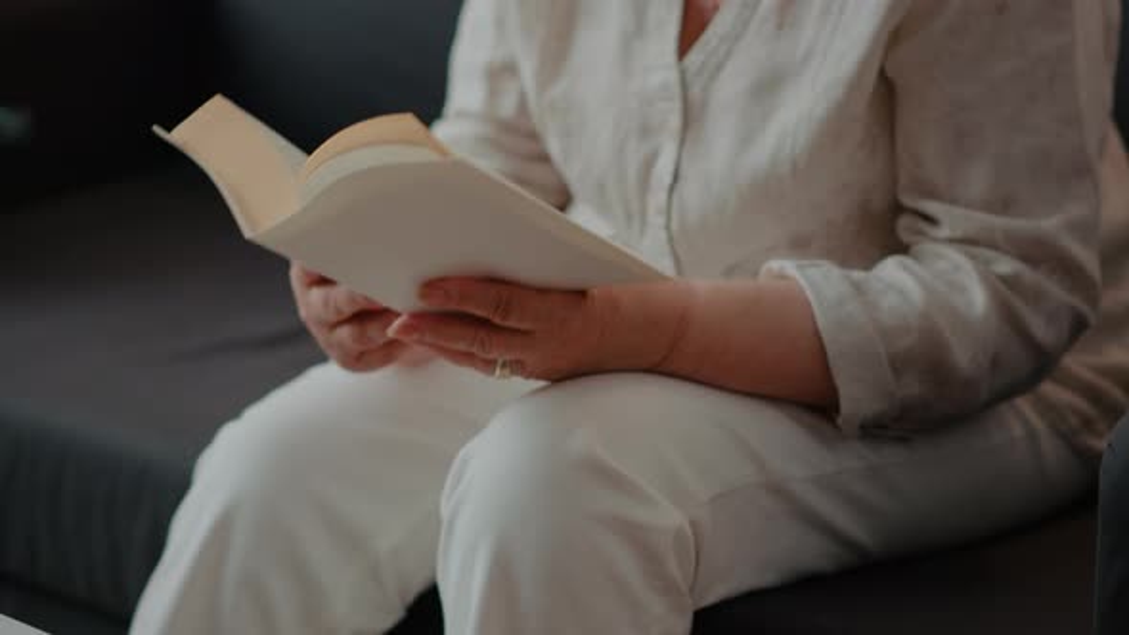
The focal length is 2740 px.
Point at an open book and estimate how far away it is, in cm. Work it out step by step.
Pixel: (391, 207)
Edges: (157, 131), (663, 276)
Size in pixels = sqrt((663 - 157)^2 + (276 - 131)^2) = 526 px
Actual size: about 30.0 cm
Depth = focal length * actual size / size in pixels = 2740 * 30.0 / 526 = 156.3 cm
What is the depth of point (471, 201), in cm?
152.2
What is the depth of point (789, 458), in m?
1.69
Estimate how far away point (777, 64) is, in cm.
177.0
